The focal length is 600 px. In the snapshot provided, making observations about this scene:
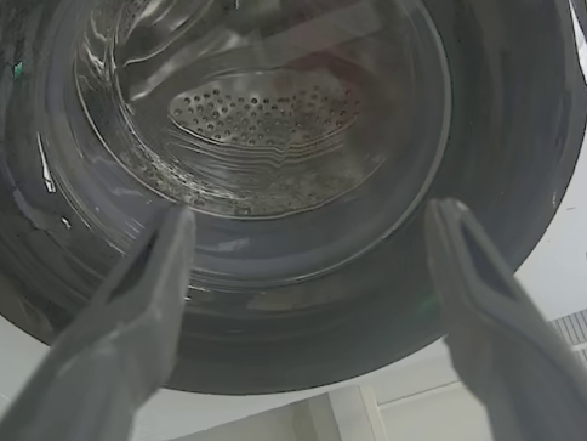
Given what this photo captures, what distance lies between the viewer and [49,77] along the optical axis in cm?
45.5

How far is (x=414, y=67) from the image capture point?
17.59 inches

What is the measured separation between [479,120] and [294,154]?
16.6cm

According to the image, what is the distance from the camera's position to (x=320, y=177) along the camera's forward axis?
1.750 ft

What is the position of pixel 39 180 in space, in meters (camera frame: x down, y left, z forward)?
(-0.032, 0.199, 0.478)

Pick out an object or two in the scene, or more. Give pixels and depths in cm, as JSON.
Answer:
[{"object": "door", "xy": [228, 67], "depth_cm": 48.6}]

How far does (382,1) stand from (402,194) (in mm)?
160

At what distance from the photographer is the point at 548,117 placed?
41.9 cm

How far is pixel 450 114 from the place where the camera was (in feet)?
1.475

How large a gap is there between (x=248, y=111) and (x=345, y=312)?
0.194 m

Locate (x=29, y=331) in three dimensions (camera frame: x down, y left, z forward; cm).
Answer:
(9.2, 22.0, 51.6)

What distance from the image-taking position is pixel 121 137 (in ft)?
1.715

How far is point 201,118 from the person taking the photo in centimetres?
51.6

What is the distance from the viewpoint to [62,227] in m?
0.492

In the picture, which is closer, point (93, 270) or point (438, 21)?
point (438, 21)

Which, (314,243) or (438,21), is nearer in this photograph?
(438,21)

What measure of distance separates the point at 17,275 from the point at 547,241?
44.8 cm
